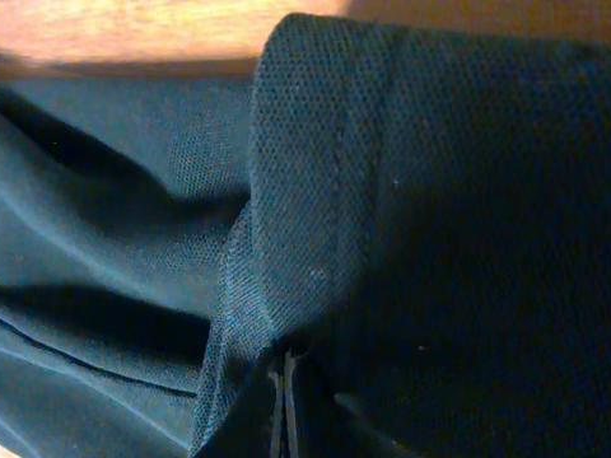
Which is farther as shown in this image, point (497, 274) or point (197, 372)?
point (197, 372)

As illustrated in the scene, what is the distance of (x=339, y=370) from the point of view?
0.284ft

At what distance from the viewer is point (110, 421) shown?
5.95 inches

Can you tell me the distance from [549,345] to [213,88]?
8.4 cm

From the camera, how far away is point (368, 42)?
6.9cm

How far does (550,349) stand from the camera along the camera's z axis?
0.072 meters

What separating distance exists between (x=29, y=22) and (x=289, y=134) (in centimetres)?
10.0

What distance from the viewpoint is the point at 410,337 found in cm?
8.1

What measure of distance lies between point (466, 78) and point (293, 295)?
0.163 feet

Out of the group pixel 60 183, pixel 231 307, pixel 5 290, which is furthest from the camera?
pixel 5 290

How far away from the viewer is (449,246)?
0.242ft

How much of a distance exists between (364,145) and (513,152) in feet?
0.077

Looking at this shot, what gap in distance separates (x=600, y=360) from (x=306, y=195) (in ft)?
0.185

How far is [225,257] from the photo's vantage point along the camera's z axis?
0.095 meters

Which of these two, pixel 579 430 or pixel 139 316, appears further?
pixel 139 316

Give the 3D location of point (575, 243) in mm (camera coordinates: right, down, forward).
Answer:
(43, 2, 67)

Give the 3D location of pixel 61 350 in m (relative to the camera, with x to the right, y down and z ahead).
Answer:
(-0.084, 0.042, 0.138)

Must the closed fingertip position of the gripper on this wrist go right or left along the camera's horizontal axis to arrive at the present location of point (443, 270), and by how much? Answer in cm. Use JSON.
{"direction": "right", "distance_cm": 3.0}

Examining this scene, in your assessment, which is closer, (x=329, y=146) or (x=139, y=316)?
(x=329, y=146)

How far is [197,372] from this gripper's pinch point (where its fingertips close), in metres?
0.032

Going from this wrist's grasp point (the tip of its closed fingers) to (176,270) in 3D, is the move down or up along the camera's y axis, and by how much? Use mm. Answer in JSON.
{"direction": "up", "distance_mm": 24}

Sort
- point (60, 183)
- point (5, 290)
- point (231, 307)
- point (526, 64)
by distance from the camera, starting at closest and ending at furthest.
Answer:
point (526, 64) < point (231, 307) < point (60, 183) < point (5, 290)

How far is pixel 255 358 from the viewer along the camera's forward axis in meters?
0.093

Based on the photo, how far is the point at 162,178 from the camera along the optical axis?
0.107 m

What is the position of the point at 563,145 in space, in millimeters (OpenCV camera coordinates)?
(39, -13, 64)

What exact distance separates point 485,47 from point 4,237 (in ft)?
0.541

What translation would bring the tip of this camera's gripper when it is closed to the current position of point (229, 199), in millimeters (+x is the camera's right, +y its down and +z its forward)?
(-13, -42, 3)
